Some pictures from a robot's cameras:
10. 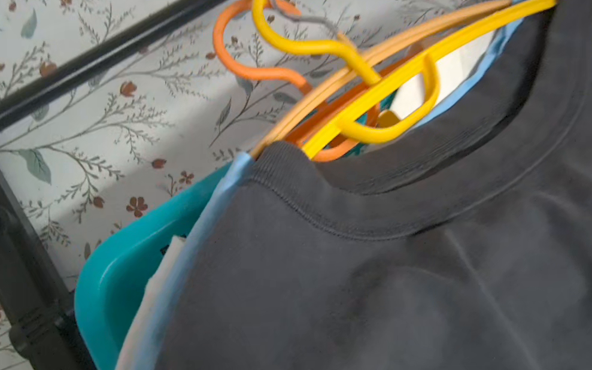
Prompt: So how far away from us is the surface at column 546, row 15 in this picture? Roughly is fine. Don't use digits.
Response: ten inches

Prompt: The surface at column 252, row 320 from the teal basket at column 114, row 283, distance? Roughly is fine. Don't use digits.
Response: three inches

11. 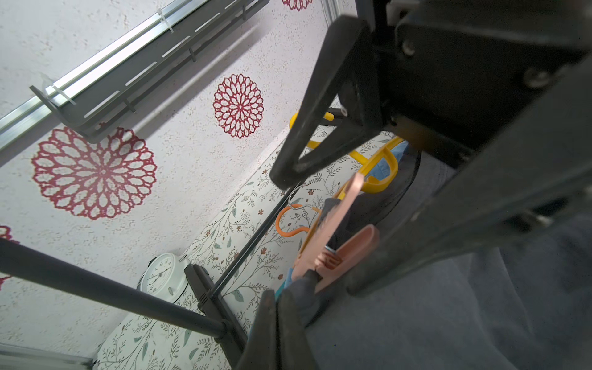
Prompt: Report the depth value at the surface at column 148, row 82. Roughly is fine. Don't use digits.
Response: fifteen inches

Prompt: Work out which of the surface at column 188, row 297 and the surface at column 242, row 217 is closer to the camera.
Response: the surface at column 188, row 297

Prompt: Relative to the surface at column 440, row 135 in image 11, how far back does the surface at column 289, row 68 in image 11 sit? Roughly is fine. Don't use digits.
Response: twenty-two inches

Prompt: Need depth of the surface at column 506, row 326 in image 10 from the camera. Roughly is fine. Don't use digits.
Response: six inches

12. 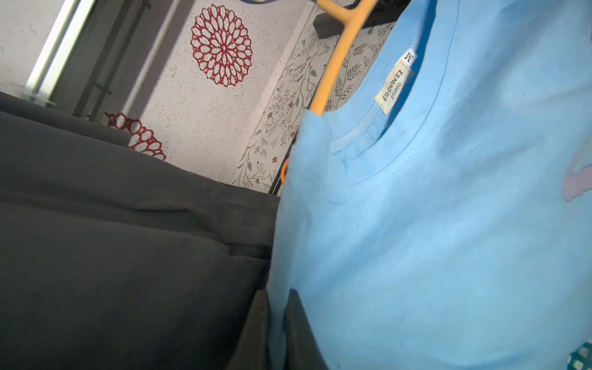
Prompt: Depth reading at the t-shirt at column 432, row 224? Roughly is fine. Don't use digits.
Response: four inches

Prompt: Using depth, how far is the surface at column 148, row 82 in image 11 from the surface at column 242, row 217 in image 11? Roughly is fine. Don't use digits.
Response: fourteen inches

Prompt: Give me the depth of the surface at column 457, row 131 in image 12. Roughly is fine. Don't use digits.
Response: five inches

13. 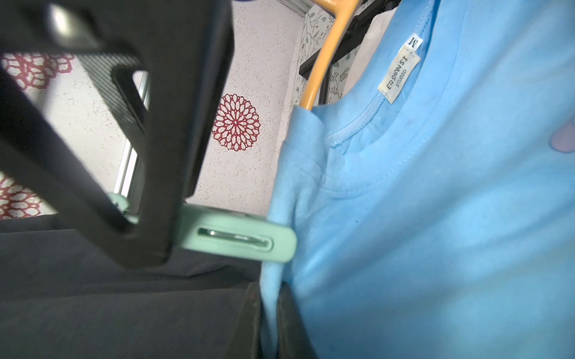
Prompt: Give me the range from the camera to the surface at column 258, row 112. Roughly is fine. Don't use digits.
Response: twenty-five inches

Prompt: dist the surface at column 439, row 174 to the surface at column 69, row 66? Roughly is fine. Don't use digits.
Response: twenty-six inches

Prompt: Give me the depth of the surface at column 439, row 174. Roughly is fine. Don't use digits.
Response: four inches

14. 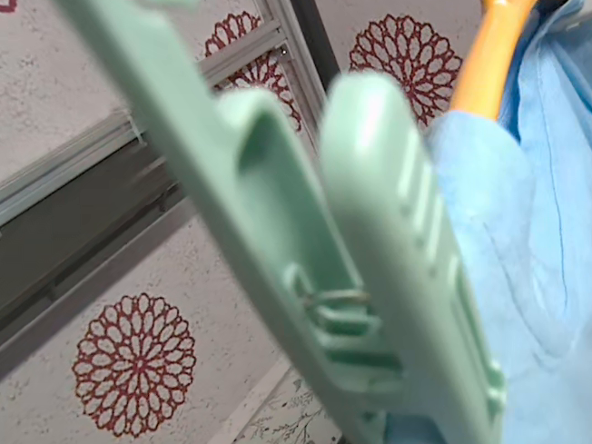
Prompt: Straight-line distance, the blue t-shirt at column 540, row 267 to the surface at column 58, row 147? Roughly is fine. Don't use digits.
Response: twenty-six inches

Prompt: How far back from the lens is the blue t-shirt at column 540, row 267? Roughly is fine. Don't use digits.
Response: six inches

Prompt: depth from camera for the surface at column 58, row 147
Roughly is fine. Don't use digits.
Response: twenty-nine inches

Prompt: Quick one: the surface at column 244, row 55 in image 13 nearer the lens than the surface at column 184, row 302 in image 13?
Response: no

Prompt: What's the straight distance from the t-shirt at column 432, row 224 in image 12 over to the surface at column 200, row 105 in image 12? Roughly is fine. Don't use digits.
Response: twenty-two inches

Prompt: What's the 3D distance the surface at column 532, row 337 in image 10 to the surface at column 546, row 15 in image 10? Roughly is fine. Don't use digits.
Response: seven inches

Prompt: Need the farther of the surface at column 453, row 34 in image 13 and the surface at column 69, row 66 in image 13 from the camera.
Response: the surface at column 69, row 66 in image 13

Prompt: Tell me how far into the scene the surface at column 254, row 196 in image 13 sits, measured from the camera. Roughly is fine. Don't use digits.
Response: twenty-six inches

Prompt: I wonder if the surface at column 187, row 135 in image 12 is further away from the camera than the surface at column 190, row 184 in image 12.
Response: yes

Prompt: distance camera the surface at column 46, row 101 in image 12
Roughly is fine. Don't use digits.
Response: thirteen inches

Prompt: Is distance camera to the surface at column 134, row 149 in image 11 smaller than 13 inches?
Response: no

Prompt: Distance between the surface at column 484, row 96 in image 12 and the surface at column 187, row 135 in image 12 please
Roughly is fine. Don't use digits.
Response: twenty-two inches

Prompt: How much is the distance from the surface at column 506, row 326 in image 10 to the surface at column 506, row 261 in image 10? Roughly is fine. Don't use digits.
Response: one inch

